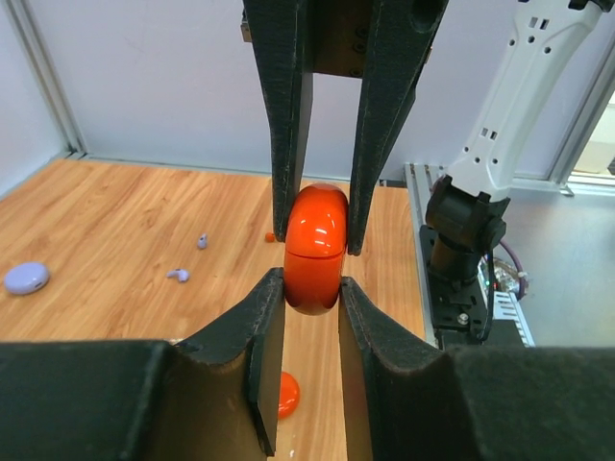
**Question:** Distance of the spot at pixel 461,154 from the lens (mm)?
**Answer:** 425

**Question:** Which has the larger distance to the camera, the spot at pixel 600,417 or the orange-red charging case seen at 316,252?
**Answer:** orange-red charging case seen at 316,252

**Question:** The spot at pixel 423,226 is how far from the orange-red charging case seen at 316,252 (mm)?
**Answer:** 516

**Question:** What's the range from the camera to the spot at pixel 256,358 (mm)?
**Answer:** 72

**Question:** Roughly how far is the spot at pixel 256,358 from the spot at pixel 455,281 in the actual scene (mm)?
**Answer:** 478

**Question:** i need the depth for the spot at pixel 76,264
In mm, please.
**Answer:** 529

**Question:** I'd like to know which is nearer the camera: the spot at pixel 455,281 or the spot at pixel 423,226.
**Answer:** spot at pixel 455,281

